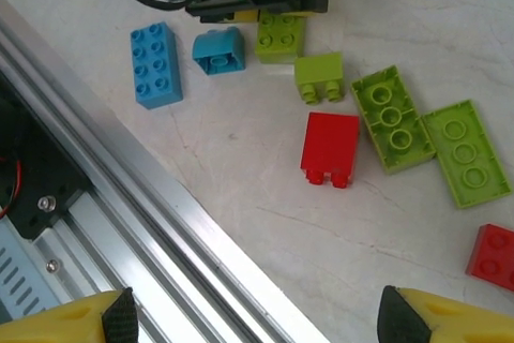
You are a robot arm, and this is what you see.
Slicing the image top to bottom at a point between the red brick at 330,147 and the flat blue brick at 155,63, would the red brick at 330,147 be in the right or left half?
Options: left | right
right
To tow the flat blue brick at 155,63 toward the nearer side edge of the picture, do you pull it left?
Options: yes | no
yes
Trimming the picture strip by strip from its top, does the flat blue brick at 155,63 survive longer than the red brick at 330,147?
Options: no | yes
no
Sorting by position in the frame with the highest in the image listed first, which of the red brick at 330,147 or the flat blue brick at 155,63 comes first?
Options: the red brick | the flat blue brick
the flat blue brick
